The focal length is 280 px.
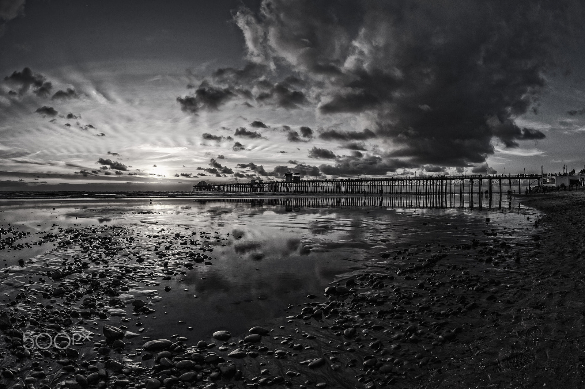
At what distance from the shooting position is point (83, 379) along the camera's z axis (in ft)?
11.9

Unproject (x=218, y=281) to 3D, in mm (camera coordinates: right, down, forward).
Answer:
(-1984, 2320, 7344)

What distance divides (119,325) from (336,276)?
5.20 meters

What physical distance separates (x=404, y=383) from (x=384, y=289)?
3.27 m

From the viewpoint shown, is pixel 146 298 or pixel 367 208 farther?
pixel 367 208

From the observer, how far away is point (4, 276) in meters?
7.60

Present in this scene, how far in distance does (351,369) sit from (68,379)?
3.84m

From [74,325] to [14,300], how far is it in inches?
89.5

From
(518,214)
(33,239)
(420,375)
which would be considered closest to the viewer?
(420,375)

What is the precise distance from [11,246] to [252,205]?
27.7 m

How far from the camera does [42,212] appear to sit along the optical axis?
27281 millimetres

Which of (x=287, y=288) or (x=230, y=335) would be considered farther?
(x=287, y=288)

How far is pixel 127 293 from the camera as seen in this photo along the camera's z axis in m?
6.59

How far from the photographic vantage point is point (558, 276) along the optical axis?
6301 millimetres

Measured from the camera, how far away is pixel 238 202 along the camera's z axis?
4838cm

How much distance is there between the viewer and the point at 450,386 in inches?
134

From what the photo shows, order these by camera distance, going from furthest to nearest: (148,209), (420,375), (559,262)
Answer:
(148,209) > (559,262) > (420,375)

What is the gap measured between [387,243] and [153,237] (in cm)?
1105

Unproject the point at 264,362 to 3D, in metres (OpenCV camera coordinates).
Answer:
(-0.42, 2.47, 4.05)

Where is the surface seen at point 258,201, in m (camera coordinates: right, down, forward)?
(-6.30, 1.29, 51.28)

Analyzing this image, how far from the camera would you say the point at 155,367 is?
390 cm

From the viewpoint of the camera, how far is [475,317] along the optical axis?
201 inches

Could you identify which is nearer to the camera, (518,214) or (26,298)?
(26,298)
